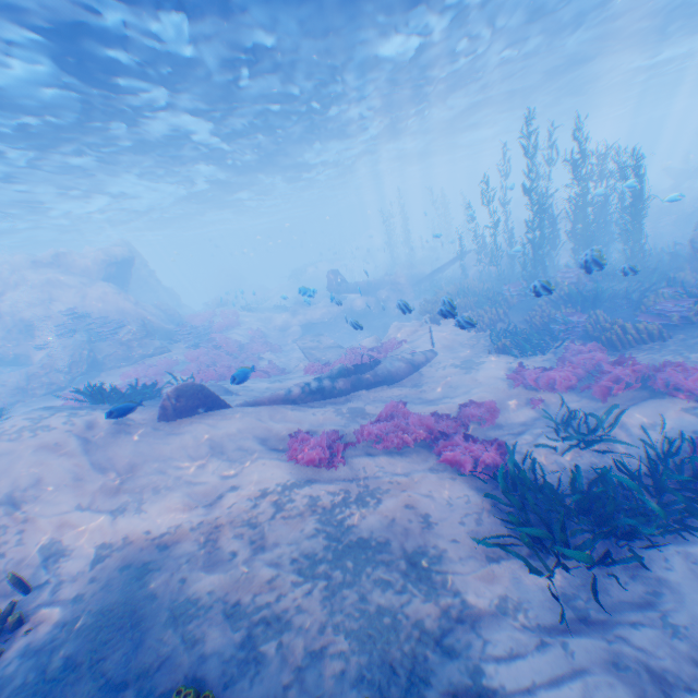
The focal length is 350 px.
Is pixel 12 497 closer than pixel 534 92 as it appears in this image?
Yes

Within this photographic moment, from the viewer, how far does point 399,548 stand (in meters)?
6.02

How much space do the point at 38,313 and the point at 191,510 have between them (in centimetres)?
1972

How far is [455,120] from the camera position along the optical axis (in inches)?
1198

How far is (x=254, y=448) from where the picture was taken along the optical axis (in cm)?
837

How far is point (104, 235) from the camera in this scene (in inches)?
1689

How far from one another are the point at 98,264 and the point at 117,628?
25.1 m

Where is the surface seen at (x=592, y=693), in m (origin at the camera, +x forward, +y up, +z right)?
(3.92, -3.87, 2.74)

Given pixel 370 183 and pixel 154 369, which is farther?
pixel 370 183

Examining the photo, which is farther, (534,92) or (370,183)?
(370,183)

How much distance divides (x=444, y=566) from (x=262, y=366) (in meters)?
16.2

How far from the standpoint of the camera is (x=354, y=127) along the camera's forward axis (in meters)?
25.2

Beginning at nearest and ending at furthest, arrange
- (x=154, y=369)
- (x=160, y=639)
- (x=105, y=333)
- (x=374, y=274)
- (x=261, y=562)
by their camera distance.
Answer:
1. (x=160, y=639)
2. (x=261, y=562)
3. (x=154, y=369)
4. (x=105, y=333)
5. (x=374, y=274)

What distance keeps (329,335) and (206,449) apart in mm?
20560

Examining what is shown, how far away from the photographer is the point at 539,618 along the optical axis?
474 cm

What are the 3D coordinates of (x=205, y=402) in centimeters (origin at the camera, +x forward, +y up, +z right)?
(984, -152, -405)

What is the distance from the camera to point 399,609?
5.05m

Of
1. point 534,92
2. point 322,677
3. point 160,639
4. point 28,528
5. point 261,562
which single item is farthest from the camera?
point 534,92

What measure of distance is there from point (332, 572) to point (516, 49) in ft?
83.8

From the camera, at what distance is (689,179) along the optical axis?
112 ft

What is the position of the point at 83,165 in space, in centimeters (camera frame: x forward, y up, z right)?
(1978, 1042, -1505)

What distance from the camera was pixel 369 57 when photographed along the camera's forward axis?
618 inches

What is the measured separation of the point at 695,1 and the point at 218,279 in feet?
159
